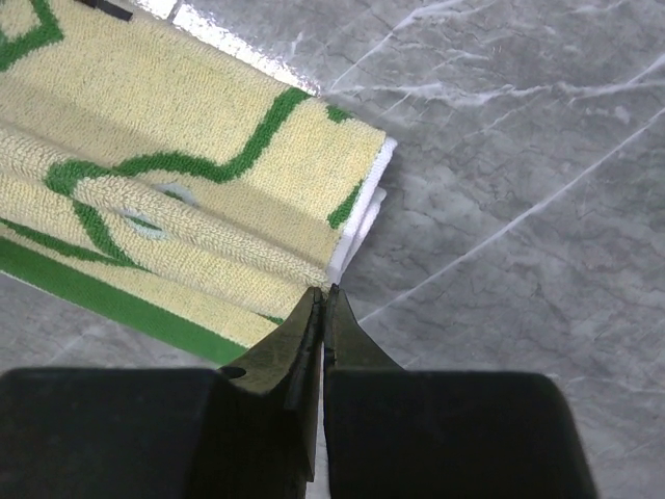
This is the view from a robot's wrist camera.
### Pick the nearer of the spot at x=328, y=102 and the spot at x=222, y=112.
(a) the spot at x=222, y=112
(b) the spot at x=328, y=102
a

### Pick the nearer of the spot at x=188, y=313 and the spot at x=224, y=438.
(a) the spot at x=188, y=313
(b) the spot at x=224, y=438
b

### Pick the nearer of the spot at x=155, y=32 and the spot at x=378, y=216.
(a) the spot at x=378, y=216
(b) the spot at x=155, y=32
b

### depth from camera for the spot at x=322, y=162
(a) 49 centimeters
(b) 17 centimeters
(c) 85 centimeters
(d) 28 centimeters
b

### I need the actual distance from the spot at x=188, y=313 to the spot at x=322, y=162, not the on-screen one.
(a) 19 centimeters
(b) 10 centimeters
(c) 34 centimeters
b

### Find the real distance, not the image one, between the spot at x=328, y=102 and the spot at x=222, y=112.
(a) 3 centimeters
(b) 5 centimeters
b

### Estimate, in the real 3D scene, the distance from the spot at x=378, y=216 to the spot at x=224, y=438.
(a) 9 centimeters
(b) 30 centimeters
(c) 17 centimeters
c

